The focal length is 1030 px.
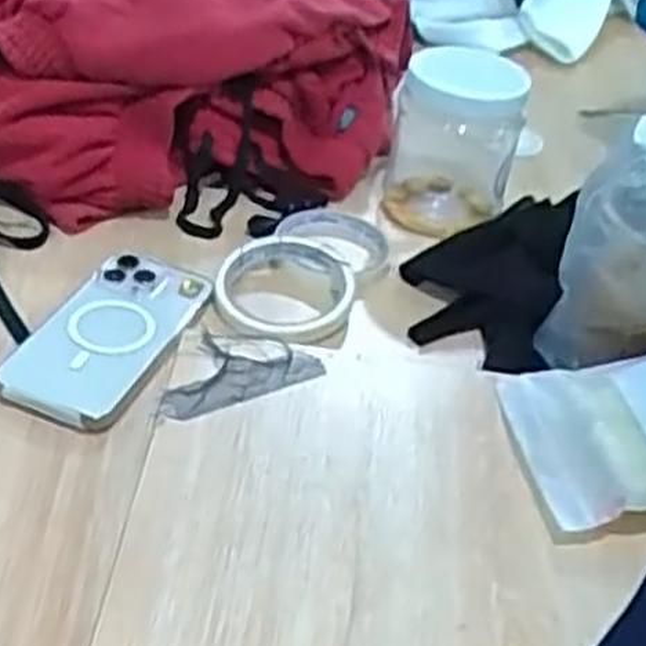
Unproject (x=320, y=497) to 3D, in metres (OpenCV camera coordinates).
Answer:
(-0.001, 0.087, 0.518)

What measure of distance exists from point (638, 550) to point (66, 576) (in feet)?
0.940

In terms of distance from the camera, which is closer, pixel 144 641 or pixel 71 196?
pixel 144 641

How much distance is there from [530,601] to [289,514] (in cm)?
12.0

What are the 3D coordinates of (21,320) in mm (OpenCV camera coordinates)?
(-193, -1, 652)

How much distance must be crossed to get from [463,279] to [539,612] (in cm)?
30.1

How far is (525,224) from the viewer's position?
764 millimetres

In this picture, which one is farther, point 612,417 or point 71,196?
point 71,196

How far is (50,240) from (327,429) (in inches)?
11.37

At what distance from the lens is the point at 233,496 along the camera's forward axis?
0.511 m

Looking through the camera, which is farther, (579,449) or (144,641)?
(579,449)

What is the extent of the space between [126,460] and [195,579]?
0.381 ft

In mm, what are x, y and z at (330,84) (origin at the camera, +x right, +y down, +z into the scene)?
(6, -188, 808)

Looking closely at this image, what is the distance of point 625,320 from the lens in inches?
23.87

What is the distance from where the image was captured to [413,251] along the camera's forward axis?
77.5cm

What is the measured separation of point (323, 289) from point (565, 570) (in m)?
0.288

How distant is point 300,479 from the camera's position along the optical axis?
1.747 feet

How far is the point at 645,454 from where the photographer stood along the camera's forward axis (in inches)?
20.71

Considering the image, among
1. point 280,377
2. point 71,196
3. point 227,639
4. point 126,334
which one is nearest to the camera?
point 227,639

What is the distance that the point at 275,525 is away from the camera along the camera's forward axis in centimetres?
49.9

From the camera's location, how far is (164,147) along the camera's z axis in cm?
77.2

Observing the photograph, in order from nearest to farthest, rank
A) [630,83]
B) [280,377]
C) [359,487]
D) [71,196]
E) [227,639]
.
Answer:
[227,639] < [359,487] < [280,377] < [71,196] < [630,83]

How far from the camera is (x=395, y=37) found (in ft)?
2.754
